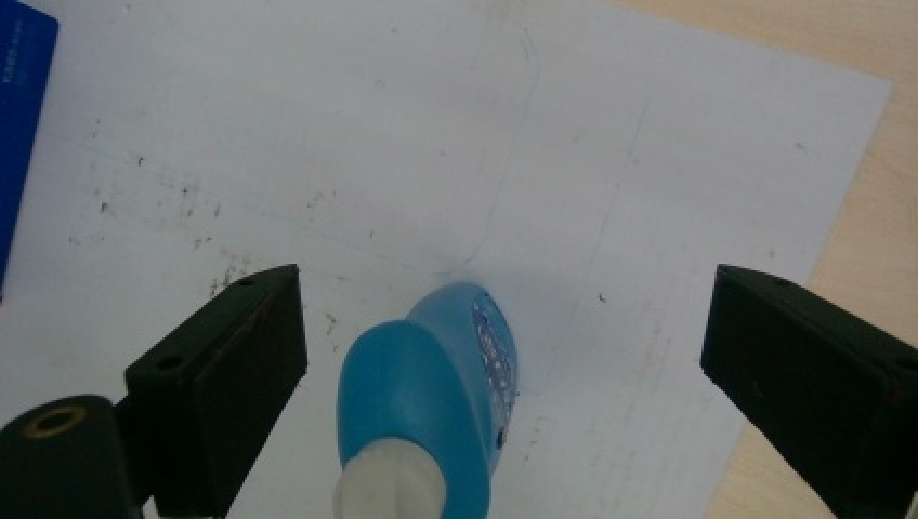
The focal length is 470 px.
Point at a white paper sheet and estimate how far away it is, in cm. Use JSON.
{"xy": [561, 152], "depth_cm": 30.8}
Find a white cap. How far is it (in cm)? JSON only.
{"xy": [390, 483], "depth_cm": 13.8}
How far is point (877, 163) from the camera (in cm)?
27.5
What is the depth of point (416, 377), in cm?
16.2
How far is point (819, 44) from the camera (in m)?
0.279
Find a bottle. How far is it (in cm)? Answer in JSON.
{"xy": [429, 373], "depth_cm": 16.5}
